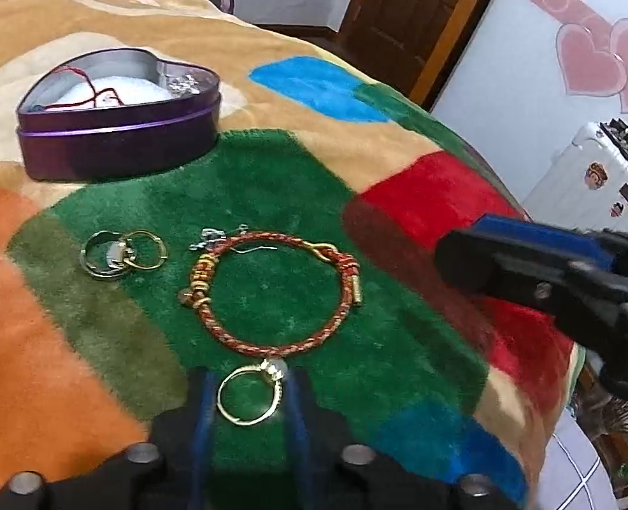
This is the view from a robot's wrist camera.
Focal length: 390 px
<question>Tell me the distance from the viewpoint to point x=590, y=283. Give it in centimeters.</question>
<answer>8.0 cm</answer>
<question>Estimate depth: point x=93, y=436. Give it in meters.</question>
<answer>0.082 m</answer>
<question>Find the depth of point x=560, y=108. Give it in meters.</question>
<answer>0.890 m</answer>
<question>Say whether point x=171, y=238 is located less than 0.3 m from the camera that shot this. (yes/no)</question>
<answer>yes</answer>
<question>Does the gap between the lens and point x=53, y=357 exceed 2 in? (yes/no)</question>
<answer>yes</answer>
